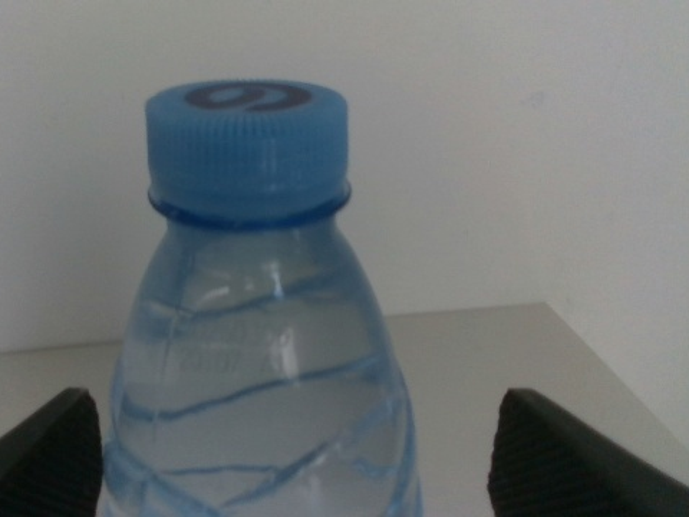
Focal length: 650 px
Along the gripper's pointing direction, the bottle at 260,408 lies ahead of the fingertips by 14.0 cm.
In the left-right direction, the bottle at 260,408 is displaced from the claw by 1.0 cm to the left.
